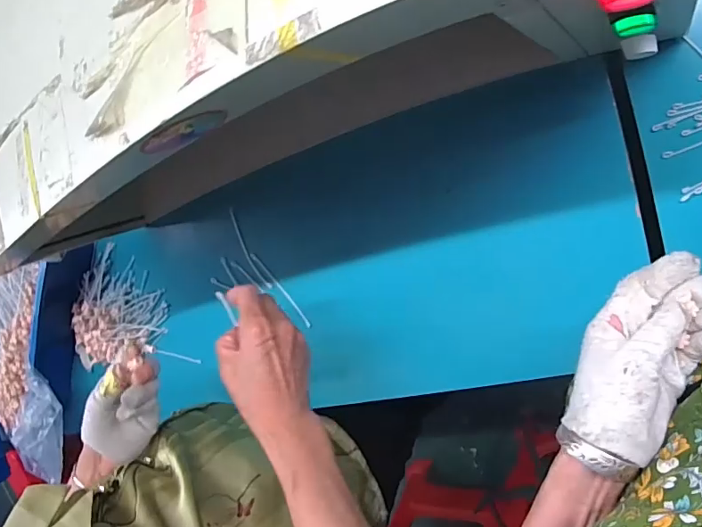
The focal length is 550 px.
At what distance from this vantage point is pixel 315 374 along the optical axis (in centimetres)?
61.2

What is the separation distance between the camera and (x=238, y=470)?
0.52 m

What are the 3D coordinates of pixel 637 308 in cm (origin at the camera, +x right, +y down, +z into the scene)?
(17.0, 2.6, 29.7)

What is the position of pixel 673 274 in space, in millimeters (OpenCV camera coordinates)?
(192, 4, 291)

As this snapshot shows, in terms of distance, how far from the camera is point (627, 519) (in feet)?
0.71

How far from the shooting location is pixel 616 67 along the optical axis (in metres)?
0.40

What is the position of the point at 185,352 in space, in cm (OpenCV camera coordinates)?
(-23.4, 11.1, 72.9)

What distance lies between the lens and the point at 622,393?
264 mm

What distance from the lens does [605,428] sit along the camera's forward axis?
26.4 centimetres

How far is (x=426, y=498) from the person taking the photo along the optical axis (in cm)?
129.6

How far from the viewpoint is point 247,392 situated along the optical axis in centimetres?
44.9

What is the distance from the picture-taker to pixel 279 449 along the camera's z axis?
1.390 ft
